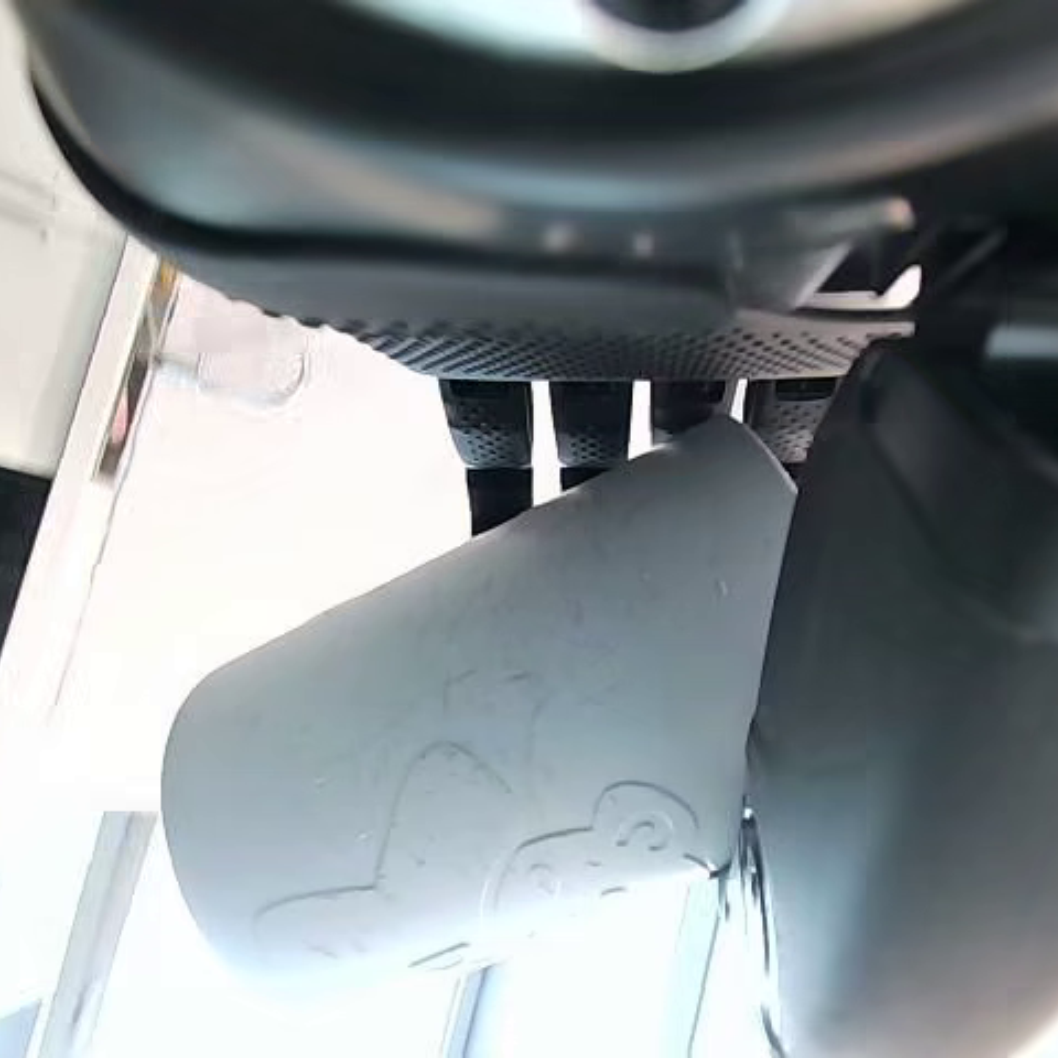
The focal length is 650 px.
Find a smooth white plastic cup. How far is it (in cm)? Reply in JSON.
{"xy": [499, 743], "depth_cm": 8.5}
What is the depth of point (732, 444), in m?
0.094
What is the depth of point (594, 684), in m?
0.084
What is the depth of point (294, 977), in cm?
9.1
